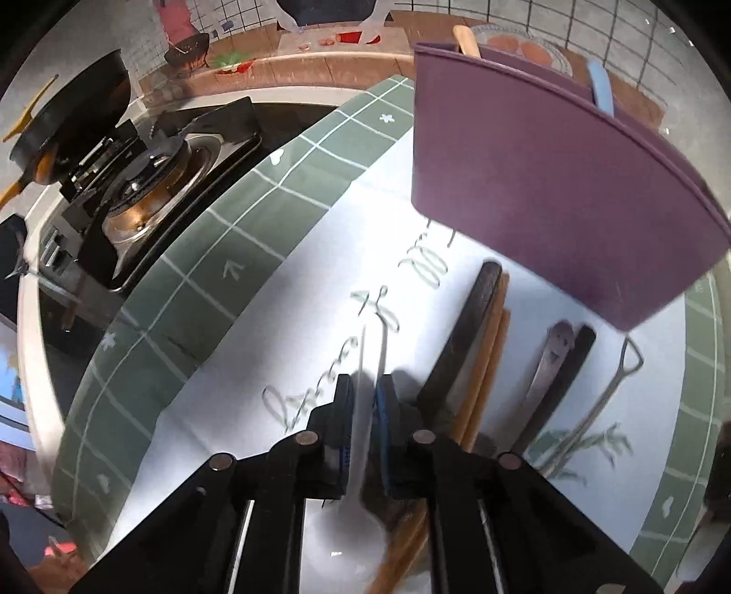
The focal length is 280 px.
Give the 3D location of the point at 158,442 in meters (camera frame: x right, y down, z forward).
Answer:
(-0.118, 0.076, 0.116)

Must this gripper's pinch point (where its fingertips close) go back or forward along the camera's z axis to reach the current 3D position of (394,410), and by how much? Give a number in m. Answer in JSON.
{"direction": "back", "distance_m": 0.031}

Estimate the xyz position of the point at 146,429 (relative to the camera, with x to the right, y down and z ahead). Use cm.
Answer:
(-12.9, 7.0, 11.8)

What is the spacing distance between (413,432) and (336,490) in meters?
0.03

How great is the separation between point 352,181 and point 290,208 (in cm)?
4.9

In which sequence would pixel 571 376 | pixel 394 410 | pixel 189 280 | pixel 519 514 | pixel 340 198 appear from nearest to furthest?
pixel 519 514
pixel 394 410
pixel 571 376
pixel 189 280
pixel 340 198

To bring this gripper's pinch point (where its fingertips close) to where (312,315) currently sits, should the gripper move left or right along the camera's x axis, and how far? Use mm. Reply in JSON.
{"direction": "left", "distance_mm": 29}

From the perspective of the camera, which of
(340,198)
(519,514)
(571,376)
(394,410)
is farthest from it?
(340,198)

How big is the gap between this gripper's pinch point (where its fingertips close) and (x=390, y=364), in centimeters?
1.7

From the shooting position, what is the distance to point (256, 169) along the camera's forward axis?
191 mm

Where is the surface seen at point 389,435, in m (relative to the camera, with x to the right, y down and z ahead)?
(0.008, 0.040, 0.084)

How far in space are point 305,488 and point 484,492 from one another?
0.05 meters

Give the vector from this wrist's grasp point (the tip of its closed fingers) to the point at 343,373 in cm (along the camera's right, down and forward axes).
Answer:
(-1.1, -0.6, 0.6)

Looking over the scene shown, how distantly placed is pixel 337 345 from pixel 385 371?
28 mm

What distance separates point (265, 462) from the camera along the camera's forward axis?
6.8cm

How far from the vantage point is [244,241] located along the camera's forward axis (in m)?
0.17

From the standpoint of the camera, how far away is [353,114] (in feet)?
0.70

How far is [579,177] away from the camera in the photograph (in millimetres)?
85

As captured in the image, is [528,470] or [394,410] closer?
[528,470]

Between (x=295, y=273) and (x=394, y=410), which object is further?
(x=295, y=273)

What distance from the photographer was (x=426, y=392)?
127mm

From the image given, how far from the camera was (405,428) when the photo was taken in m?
0.09

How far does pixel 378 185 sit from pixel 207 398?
0.18m

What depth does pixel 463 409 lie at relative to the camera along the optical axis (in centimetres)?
11.8

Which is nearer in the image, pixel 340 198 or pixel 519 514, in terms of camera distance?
pixel 519 514

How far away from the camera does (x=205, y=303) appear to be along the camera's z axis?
15.2 centimetres

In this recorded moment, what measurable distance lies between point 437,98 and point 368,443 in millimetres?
163
